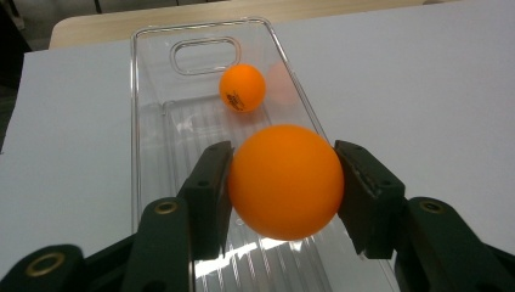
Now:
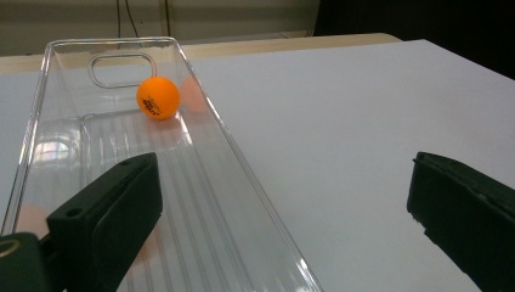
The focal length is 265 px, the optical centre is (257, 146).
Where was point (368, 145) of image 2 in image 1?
[487, 159]
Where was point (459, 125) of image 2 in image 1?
out of view
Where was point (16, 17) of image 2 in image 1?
out of view
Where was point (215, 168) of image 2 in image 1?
hidden
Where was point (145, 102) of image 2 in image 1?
[229, 97]
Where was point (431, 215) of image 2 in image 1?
on the gripper
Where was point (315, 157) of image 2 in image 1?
[418, 173]
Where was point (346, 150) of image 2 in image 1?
[458, 164]
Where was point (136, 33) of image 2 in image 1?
out of view
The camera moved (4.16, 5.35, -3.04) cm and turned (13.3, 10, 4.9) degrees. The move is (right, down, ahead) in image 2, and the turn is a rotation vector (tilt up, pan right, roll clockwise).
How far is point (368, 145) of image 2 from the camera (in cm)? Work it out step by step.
In image 1: (487, 159)
Lens distortion: small
Corrected for the turn = (487, 159) rotated by (-13.3, -10, -4.9) degrees = (424, 201)
Parallax in x = 424 − 368 = 56 px
Pixels from centre = 424 − 257 = 167 px
Depth = (focal length × move right − pixels from centre × move ahead) ÷ parallax = (265 × 4.16 − 167 × (-3.04)) ÷ 56 = (1102.4 − (-507.68)) ÷ 56 = 1610.08 ÷ 56 = 28.8 cm
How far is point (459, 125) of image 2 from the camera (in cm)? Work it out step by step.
In image 1: out of view, so can't triangulate
Depth ≈ 33.8 cm
